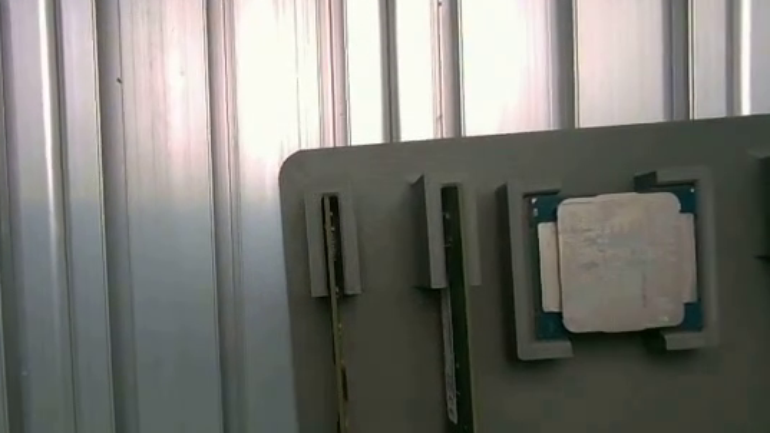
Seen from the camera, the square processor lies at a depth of 7 inches.
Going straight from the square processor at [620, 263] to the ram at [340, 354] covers 4 inches.
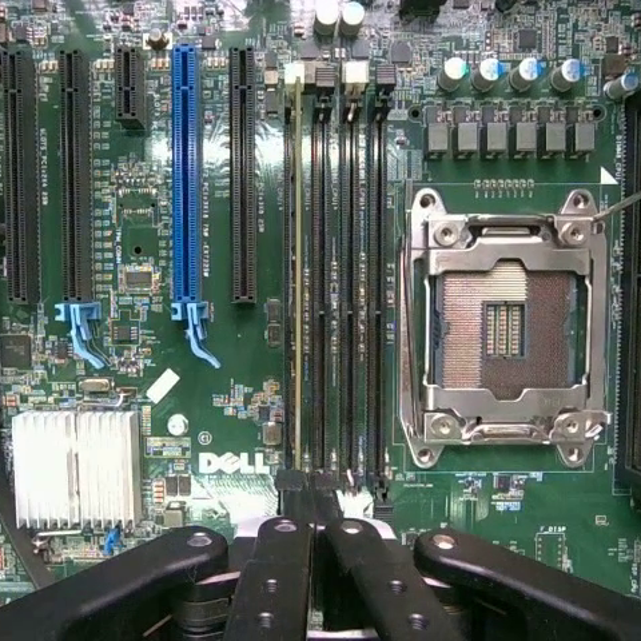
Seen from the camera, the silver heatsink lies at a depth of 8 inches.
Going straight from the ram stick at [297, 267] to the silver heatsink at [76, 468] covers 4 inches.
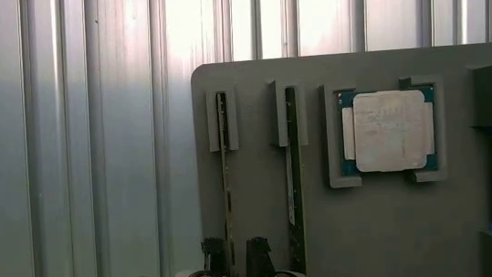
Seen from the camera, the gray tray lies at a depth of 8 inches.
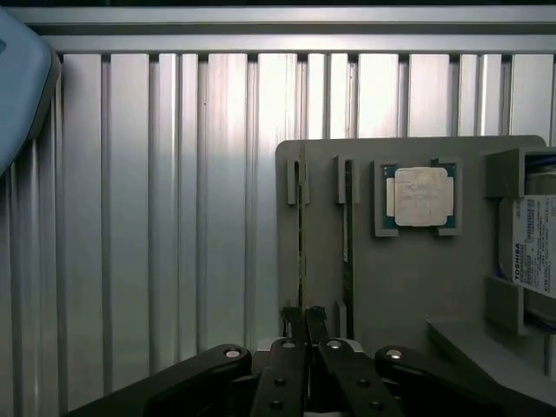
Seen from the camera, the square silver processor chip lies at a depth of 10 inches.
